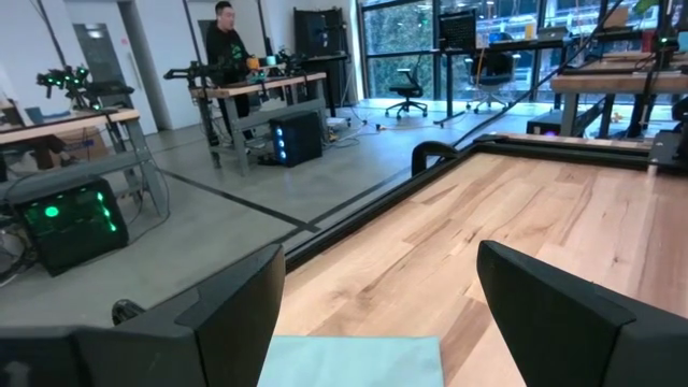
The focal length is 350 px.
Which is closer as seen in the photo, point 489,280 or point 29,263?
point 489,280

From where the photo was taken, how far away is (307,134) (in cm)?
356.6

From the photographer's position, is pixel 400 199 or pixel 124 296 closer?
pixel 400 199

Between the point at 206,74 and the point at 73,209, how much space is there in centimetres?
169.1

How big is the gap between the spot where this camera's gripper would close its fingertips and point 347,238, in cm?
39.6

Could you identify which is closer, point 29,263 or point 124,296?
point 124,296

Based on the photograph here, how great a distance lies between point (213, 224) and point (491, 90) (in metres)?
3.921

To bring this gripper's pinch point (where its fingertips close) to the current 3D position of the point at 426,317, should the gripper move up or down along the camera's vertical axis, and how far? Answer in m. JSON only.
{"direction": "down", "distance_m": 0.100}

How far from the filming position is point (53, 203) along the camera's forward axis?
207.8cm

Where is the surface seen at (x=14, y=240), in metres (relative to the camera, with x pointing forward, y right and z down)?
(2.215, -2.141, 0.279)

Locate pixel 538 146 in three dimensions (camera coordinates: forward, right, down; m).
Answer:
(0.771, 0.424, -0.112)

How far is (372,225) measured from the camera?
53.2 cm

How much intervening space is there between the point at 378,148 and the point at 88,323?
9.654 feet

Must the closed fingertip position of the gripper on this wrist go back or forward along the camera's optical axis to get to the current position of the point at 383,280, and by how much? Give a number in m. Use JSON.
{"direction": "forward", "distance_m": 0.295}

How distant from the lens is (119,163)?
8.211ft

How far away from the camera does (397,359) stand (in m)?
0.291

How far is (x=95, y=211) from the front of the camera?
2.239m

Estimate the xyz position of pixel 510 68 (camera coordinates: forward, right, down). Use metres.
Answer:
(4.226, 1.986, -1.572)

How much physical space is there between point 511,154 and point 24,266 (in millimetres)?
2884

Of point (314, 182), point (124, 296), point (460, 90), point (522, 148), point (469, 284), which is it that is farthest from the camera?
point (460, 90)

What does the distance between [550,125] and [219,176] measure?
2941 millimetres

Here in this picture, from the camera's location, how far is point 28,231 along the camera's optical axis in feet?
6.616

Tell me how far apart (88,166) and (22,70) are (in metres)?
2.469

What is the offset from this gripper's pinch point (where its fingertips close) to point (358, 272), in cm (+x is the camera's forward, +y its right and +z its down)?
(31.3, 0.3, 7.3)

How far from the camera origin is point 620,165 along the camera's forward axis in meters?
0.645

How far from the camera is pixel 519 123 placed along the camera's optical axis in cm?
375.5

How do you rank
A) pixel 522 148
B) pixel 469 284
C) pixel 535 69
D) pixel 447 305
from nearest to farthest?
1. pixel 447 305
2. pixel 469 284
3. pixel 522 148
4. pixel 535 69
